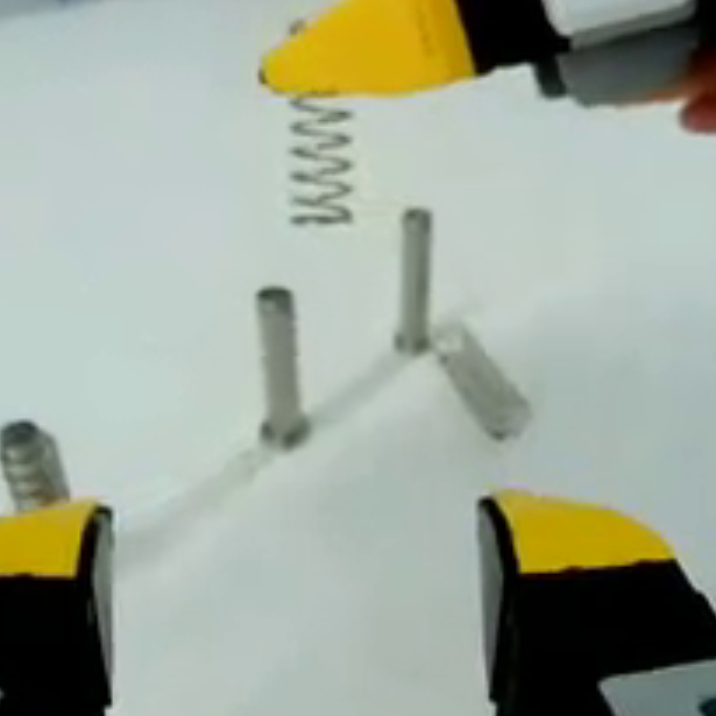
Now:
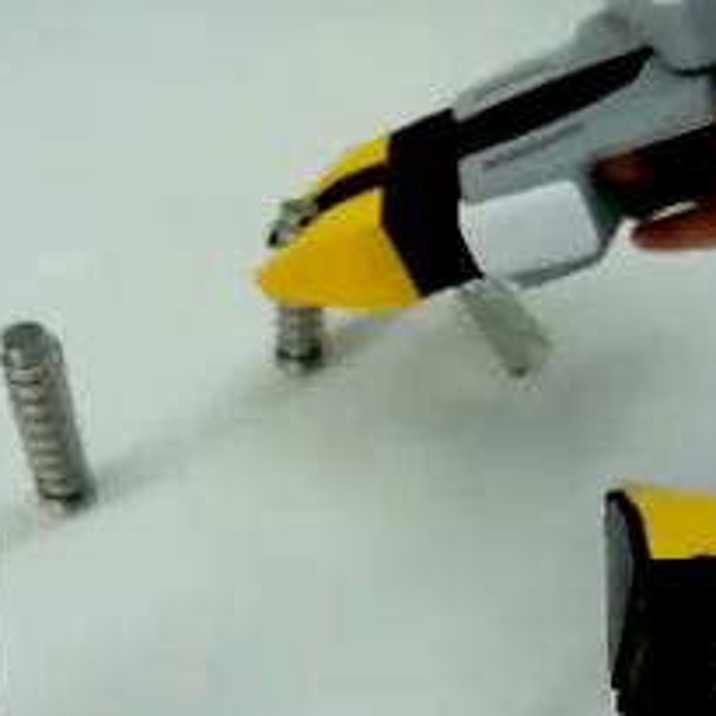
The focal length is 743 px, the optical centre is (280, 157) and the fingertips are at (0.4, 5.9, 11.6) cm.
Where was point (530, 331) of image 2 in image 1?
[510, 394]
